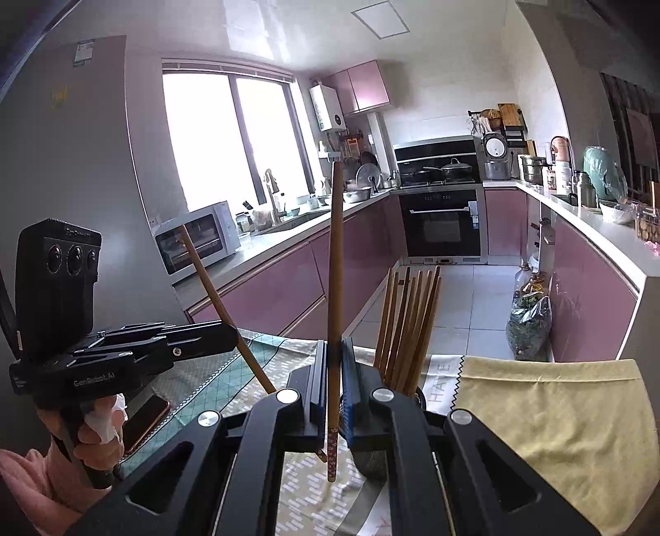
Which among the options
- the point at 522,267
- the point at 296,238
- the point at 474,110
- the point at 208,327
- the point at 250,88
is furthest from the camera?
the point at 474,110

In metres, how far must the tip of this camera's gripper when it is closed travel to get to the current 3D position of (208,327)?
0.077

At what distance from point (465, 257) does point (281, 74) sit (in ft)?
8.273

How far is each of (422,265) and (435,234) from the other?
0.352 m

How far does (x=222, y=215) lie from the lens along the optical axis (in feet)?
3.331

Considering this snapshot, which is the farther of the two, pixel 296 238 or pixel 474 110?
pixel 474 110

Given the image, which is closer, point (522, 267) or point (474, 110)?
point (522, 267)

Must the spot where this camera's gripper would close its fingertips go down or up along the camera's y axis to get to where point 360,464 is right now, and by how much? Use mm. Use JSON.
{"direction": "down", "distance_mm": 159}

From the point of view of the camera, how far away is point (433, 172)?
2.130 meters

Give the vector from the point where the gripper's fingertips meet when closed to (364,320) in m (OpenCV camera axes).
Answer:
(0.241, 0.220, 1.722)

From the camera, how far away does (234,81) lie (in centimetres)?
145.5

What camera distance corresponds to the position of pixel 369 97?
2.110 meters

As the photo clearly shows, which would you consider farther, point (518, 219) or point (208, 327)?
point (518, 219)

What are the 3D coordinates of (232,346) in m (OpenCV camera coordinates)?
(-0.061, 0.038, 0.147)

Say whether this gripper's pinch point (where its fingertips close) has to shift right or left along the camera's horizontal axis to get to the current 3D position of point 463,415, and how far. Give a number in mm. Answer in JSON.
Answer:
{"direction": "right", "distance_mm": 41}

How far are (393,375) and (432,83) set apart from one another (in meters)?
2.981

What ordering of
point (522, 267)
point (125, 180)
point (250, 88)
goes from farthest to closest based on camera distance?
point (250, 88) > point (522, 267) > point (125, 180)

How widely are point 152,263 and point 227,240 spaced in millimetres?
497

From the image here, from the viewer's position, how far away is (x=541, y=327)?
0.932 metres

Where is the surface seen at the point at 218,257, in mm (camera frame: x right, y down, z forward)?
(-486, -120, 1010)

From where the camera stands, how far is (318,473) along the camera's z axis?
244 millimetres

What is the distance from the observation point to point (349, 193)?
5.932 ft

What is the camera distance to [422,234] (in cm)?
231.3

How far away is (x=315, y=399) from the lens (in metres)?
0.081

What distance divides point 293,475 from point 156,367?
0.241 meters

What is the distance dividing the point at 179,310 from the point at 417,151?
261.6 cm

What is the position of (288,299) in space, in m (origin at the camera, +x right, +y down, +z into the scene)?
(-0.193, 0.067, 1.148)
